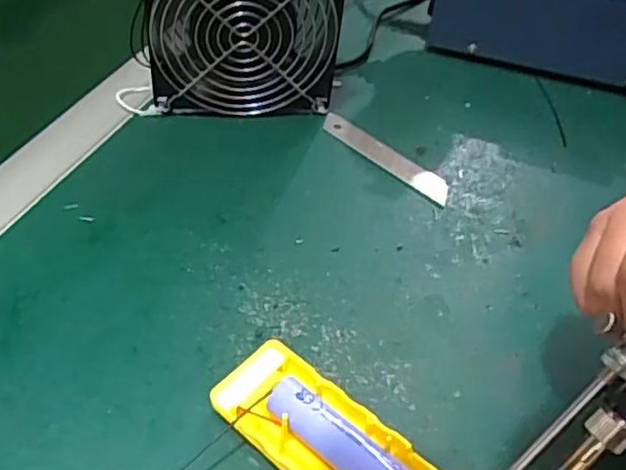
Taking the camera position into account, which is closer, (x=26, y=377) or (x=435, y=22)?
(x=26, y=377)

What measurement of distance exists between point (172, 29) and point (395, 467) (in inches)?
11.28

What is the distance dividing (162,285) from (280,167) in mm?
114

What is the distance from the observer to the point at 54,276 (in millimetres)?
328

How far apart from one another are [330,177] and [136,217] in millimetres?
122

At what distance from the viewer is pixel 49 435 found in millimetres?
273

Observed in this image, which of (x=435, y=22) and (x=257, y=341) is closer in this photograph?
(x=257, y=341)

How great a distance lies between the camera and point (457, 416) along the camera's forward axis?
0.983 feet

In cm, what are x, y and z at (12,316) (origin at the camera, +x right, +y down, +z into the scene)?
(-15.4, 4.2, 31.2)

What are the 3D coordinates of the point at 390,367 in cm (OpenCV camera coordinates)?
(3.6, 6.4, 31.4)

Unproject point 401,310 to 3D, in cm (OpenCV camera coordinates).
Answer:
(4.5, 3.9, 33.6)

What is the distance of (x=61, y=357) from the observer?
0.984 feet

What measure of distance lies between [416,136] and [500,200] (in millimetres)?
71

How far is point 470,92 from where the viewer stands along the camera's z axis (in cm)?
46.3

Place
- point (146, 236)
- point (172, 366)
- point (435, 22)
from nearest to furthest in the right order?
point (172, 366), point (146, 236), point (435, 22)

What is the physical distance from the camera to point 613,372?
0.677ft

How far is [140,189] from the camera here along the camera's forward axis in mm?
375

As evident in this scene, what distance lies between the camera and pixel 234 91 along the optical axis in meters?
0.42

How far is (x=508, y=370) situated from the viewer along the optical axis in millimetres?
319

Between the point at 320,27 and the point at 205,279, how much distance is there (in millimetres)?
195

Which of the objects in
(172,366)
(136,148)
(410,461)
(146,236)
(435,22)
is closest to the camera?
(410,461)

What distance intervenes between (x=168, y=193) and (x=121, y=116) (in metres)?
0.09

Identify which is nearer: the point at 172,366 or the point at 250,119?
the point at 172,366
